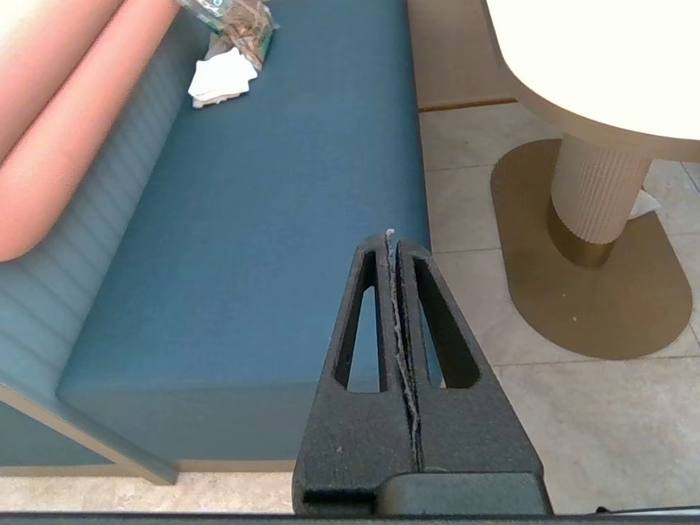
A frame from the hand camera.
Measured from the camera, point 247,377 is 643 mm away.
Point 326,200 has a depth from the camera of 804 mm.
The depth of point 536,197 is 1286 mm.
